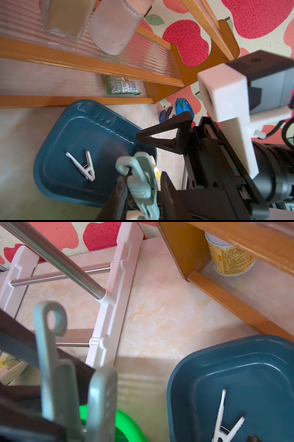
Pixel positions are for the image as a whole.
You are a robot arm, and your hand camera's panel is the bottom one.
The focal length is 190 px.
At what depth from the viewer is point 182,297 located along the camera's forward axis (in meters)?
0.35

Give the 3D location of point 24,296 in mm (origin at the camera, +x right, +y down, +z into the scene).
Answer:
(-347, -93, 605)

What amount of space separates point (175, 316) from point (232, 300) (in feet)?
0.34

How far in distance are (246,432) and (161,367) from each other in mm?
157

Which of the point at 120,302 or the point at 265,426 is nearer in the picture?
the point at 265,426

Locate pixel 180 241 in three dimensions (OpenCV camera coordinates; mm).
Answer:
(51, -124, 273)

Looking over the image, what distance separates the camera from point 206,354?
0.23 m

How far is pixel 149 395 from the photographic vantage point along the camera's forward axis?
1.015ft

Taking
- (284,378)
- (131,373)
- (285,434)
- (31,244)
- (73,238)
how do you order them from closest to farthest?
1. (285,434)
2. (284,378)
3. (31,244)
4. (131,373)
5. (73,238)

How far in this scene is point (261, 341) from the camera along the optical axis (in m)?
0.21

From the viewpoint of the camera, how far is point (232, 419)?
0.23 metres

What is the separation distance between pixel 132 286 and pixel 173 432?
296mm

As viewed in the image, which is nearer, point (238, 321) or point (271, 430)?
point (271, 430)

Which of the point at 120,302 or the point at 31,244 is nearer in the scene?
the point at 31,244

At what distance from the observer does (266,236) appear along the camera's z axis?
0.14 m

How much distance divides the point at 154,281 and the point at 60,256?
17.2cm

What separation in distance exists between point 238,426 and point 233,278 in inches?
8.60

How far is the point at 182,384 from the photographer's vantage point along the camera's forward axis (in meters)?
0.25

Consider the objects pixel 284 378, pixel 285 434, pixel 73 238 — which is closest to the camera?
pixel 285 434

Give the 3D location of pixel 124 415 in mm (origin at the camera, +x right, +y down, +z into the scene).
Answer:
(-24, 90, 214)

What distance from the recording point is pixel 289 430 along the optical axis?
19.7 centimetres

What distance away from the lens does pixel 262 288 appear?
0.28 m

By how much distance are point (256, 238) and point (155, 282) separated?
0.26 m
